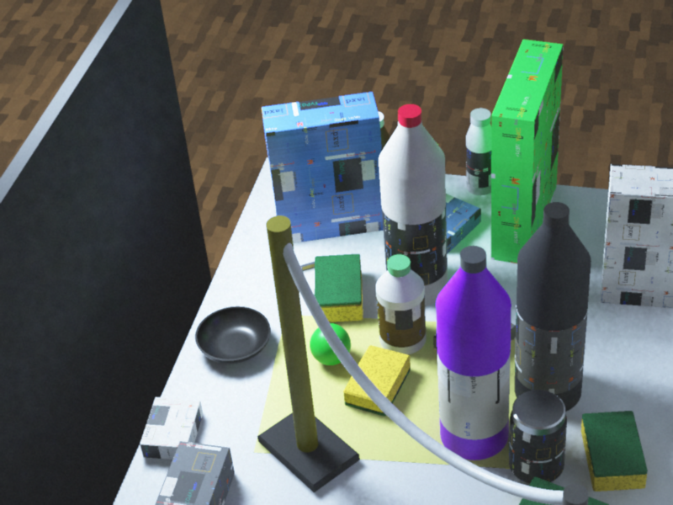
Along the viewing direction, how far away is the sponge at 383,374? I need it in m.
1.78 meters
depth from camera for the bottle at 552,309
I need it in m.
1.62 meters
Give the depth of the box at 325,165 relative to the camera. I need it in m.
1.94 meters
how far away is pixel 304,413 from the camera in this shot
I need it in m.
1.66 meters
